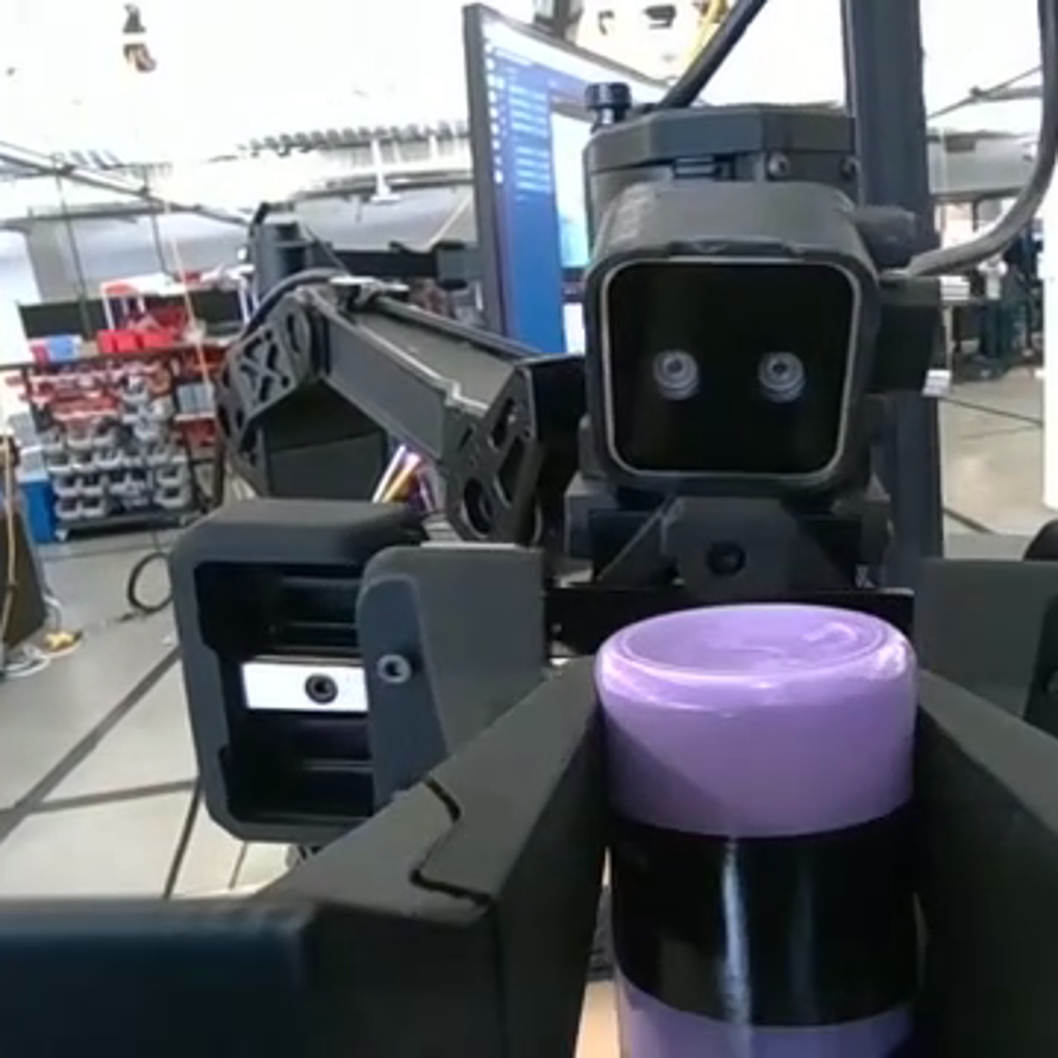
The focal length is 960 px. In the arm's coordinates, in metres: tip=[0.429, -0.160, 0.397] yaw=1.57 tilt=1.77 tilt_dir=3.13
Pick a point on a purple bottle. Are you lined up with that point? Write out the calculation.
Purple bottle: pixel (756, 695)
Going straight down, the gripper lands at: (751, 703)
Offset right in the image: about -0.001 m
Offset up in the image: about -0.020 m
Image right, in the arm's axes = (cos(yaw), sin(yaw)) = (cos(1.57), sin(1.57)) = (0.001, 1.000)
Image up, in the arm's axes = (-sin(yaw), cos(yaw)) = (-1.000, 0.001)
Move = offset right * image right + offset up * image up = -0.001 * (0.001, 1.000) + (-0.020) * (-1.000, 0.001) = (0.020, -0.001) m
Target = tip + move = (0.429, -0.160) + (0.020, -0.001) = (0.449, -0.161) m
Distance to move = sqrt(0.020^2 + (-0.001)^2) = 0.02002 m
Lined up (within 0.02 m)? 0.02002 >= 0.02, so no
